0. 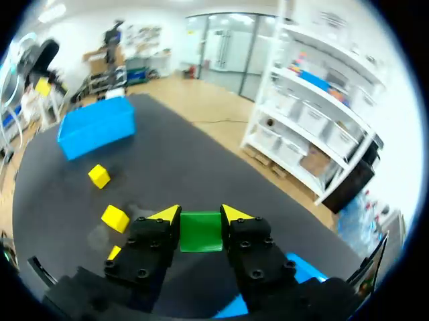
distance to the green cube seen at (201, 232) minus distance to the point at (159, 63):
-3.198 m
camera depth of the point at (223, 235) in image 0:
0.094 m
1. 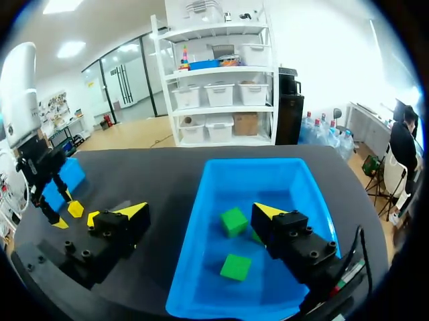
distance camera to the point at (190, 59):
1.298 m
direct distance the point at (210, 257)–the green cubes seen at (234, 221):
0.062 m
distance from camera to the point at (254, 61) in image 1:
1.032 m
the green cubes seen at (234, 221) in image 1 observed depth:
0.178 m
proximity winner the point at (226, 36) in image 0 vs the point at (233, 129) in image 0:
the point at (233, 129) in image 0
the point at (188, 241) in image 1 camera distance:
0.123 m
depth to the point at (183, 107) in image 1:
1.420 m
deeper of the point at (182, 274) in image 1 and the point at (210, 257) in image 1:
the point at (210, 257) in image 1
